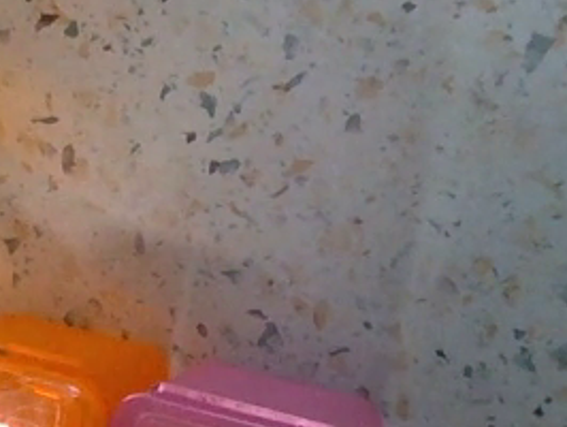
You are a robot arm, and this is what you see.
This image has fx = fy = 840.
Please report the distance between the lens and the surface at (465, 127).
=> 10.0 cm.
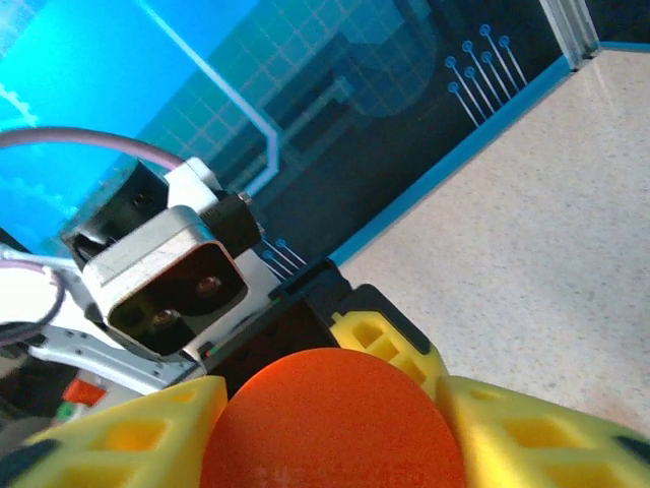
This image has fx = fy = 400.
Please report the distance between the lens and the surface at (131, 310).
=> 12.3 cm.
